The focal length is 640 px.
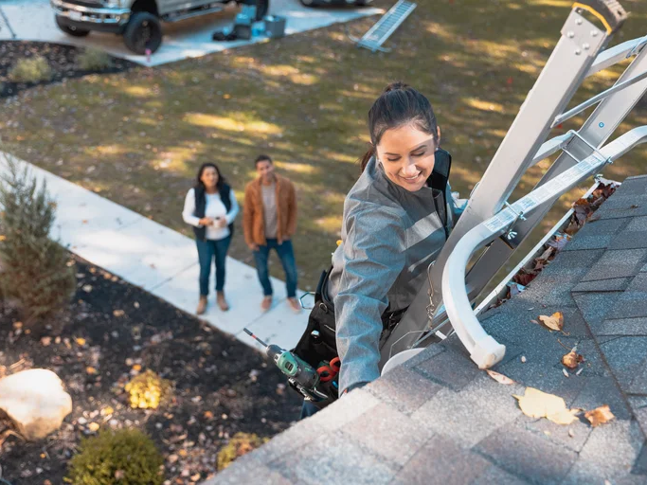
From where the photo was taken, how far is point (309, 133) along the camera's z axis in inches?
418

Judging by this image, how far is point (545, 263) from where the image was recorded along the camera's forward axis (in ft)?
8.83

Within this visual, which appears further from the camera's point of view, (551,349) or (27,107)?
(27,107)

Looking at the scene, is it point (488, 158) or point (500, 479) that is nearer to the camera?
point (500, 479)

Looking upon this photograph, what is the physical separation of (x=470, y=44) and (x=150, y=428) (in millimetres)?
12180

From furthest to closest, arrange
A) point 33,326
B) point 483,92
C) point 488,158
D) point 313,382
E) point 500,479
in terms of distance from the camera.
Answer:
point 483,92, point 488,158, point 33,326, point 313,382, point 500,479

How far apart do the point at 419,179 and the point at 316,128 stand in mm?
8892

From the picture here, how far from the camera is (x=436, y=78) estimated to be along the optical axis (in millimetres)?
12999

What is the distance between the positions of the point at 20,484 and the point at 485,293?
16.4 feet

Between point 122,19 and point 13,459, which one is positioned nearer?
point 13,459

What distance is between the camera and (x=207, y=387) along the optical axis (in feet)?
19.2

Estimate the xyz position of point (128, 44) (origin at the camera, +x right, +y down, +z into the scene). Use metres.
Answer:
(-3.90, -3.97, 12.94)

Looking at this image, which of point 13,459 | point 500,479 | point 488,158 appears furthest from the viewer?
point 488,158

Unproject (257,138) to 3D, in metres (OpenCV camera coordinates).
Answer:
(-1.06, -1.67, 10.35)

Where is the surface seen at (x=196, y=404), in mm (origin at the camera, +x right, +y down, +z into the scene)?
(-1118, 1423, 5686)

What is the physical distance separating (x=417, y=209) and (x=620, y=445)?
0.98 m

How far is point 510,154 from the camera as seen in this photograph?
5.45ft

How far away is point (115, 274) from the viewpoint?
23.8 ft

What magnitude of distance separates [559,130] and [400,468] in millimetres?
10261

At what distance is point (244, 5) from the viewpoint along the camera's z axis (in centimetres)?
1539

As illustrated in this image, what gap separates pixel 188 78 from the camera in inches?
489

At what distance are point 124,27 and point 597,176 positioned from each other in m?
11.8

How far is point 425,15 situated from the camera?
1630 cm
